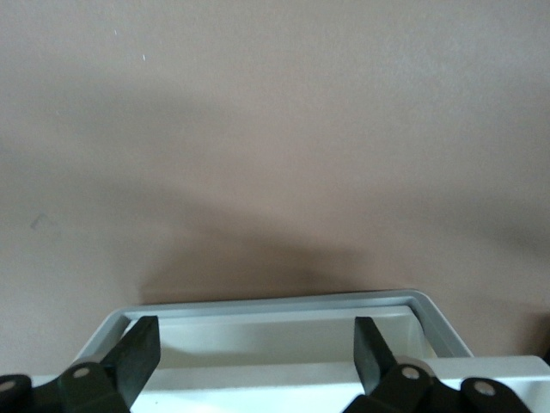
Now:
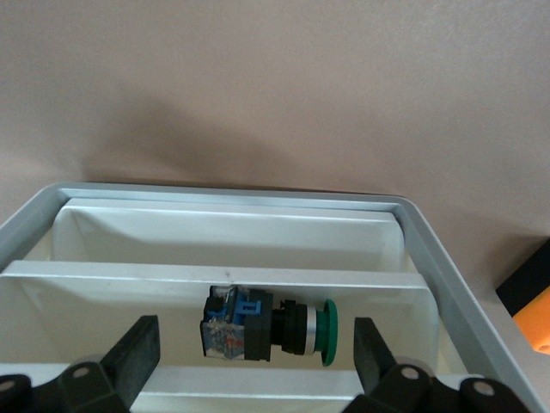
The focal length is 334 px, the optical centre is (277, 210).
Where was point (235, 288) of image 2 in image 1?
hidden
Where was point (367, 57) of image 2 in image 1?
[361, 184]
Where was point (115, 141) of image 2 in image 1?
[168, 269]
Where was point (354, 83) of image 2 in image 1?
[354, 204]
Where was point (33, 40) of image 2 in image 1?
[112, 203]
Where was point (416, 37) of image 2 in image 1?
[396, 166]
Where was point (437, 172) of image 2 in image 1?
[441, 265]
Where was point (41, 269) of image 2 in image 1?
hidden
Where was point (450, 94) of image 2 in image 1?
[434, 202]
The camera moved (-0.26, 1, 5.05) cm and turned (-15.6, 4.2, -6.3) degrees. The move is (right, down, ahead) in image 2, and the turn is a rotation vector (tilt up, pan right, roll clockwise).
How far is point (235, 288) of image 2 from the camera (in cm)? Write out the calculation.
In image 1: hidden, so can't triangulate
Estimated depth: about 19.4 cm
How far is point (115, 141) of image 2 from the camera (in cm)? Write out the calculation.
In image 1: (168, 269)
Lens distortion: small
Without the rotation = (168, 269) rotated by (15.6, -4.2, 6.3) degrees = (140, 164)
Shift in x = 140 - 115 = 25 px
Pixels from centre = 140 - 277 = -137 px
Depth = (focal length * move right - pixels from centre * move ahead) / shift = (334 * (-0.26) - (-137) * 5.05) / 25 = (-86.84 - (-691.85)) / 25 = 605.01 / 25 = 24.2 cm
